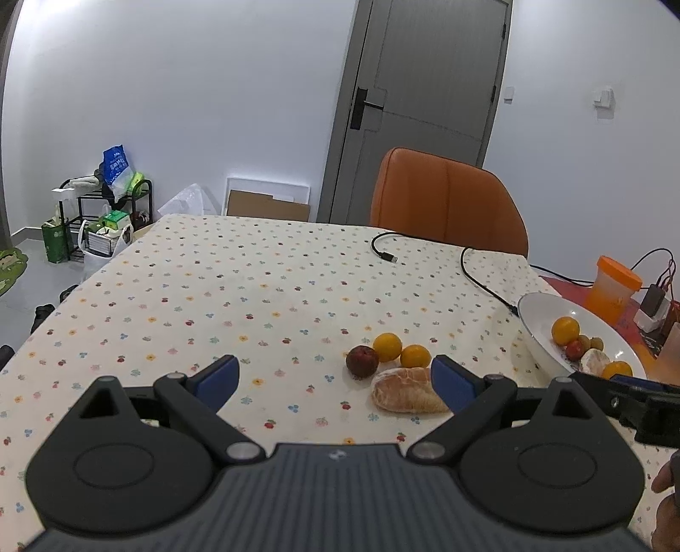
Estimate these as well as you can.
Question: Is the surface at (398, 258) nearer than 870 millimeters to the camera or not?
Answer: Yes

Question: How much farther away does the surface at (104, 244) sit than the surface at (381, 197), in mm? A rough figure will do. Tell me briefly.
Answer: The surface at (104, 244) is 669 millimeters farther back.

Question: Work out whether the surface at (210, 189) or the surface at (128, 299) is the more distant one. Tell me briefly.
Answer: The surface at (210, 189) is more distant.

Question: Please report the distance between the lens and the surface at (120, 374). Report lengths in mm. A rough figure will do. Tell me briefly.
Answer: 187 millimeters, roughly.

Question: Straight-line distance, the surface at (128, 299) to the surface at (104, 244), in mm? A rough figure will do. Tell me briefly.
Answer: It comes to 1376 millimeters.

